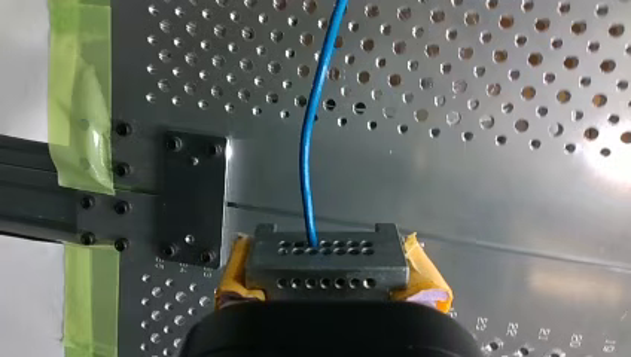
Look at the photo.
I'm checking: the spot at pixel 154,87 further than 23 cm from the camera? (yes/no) yes
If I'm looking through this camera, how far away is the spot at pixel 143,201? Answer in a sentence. The depth is 34.0 cm.
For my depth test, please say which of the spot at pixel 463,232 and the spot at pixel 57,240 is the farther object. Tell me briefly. Probably the spot at pixel 57,240.
